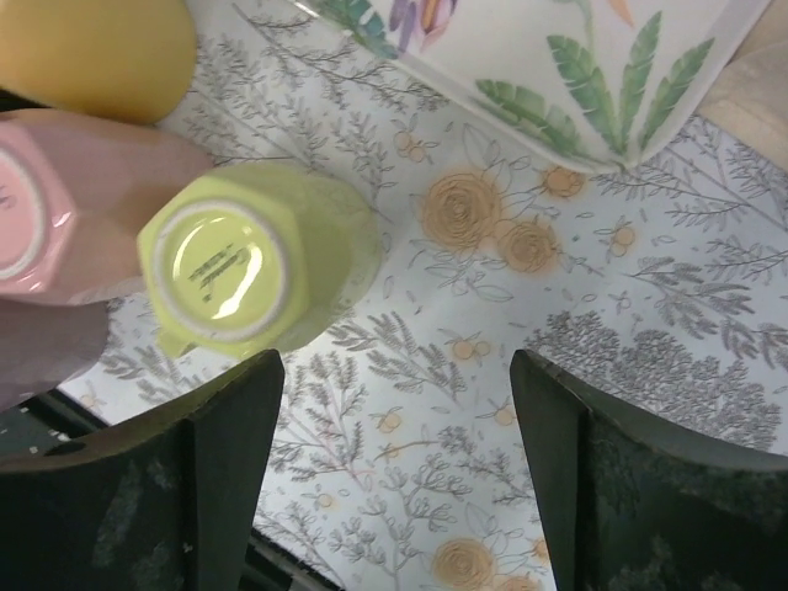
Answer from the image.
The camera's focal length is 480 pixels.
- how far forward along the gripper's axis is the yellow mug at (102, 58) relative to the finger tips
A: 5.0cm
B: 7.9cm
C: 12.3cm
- C
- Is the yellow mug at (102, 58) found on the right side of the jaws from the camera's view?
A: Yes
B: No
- B
